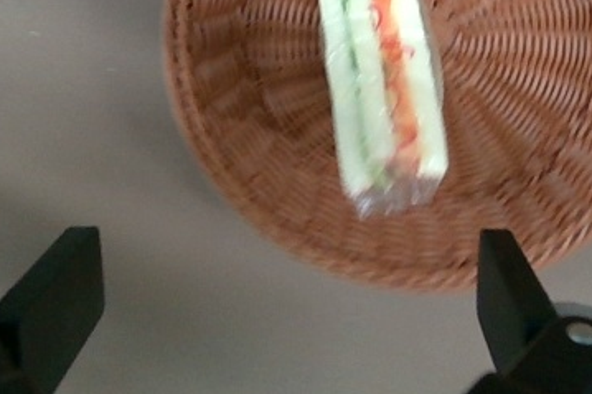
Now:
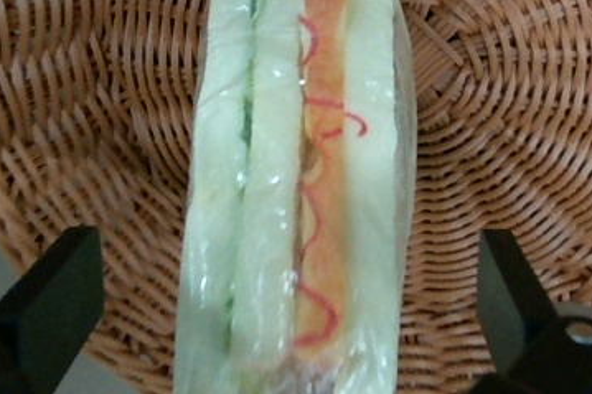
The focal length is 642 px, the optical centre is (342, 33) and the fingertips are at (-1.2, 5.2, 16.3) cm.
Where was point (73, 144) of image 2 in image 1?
[233, 113]
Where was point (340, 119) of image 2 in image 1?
[400, 51]
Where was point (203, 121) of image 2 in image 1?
[331, 61]
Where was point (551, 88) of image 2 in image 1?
[511, 39]
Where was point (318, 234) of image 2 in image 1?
[399, 101]
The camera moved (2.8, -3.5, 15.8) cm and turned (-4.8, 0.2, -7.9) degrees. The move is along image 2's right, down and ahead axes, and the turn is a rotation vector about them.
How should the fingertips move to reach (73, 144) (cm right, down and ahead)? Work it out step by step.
Match in image 1: (233, 113)
Lens distortion: small
Without the rotation = (233, 113) rotated by (4.8, -0.2, 7.9) degrees = (225, 43)
Parallax in x = 225 − 73 = 152 px
Pixels from centre = 225 − 342 = -117 px
Depth = (focal length × move right − pixels from centre × move ahead) / parallax = (642 × 2.8 − (-117) × 15.8) / 152 = (1797.6 − (-1848.6)) / 152 = 3646.2 / 152 = 24.0 cm
Right of the camera = (x − centre x) × depth / focal length = (73 − 342) × 24.0 / 642 = -10.1 cm
Down from the camera = (y − centre y) × depth / focal length = (144 − 33) × 24.0 / 642 = 4.1 cm
Offset = (right, down, depth) − fingertips = (-10.1, 4.1, 24.0) − (-1.2, 5.2, 16.3) = (-8.9, -1.1, 7.7) cm
Would the fingertips close on that exact spot? no
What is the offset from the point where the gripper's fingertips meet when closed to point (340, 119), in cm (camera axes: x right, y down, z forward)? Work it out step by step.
Match in image 1: (400, 51)
Lens distortion: small
Without the rotation = (400, 51) rotated by (4.8, -0.2, 7.9) degrees = (398, 5)
Parallax in y = 5 − 119 = -114 px
Pixels from centre = 5 − 33 = -28 px
Depth = (focal length × move down − pixels from centre × move ahead) / parallax = (642 × (-3.5) − (-28) × 15.8) / (-114) = (-2247 − (-442.4)) / (-114) = -1804.6 / (-114) = 15.8 cm
Right of the camera = (x − centre x) × depth / focal length = (340 − 342) × 15.8 / 642 = 0.0 cm
Down from the camera = (y − centre y) × depth / focal length = (119 − 33) × 15.8 / 642 = 2.1 cm
Offset = (right, down, depth) − fingertips = (0.0, 2.1, 15.8) − (-1.2, 5.2, 16.3) = (1.2, -3.1, -0.5) cm
Would the fingertips close on that exact spot? no
